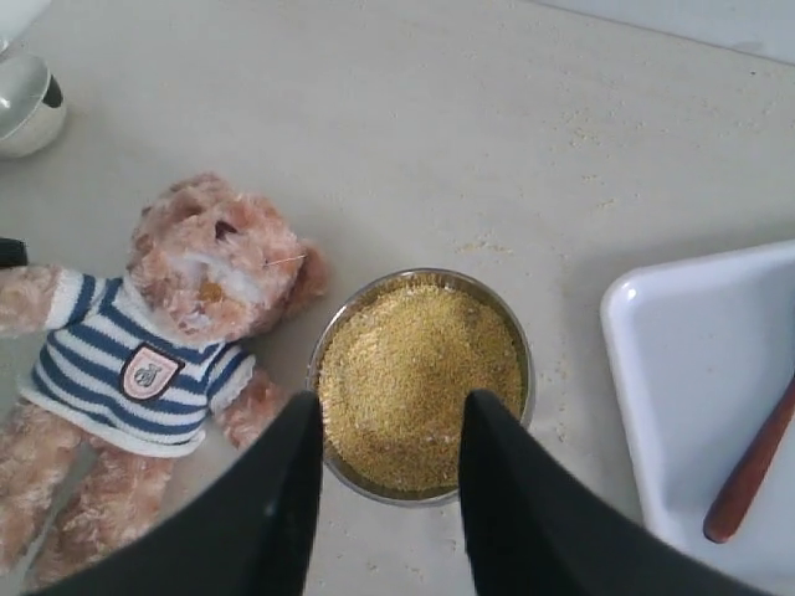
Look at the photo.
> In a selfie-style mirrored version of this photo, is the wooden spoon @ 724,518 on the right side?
no
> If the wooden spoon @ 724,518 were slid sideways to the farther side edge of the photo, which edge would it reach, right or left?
left
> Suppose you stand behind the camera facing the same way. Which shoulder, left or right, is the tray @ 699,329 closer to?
right
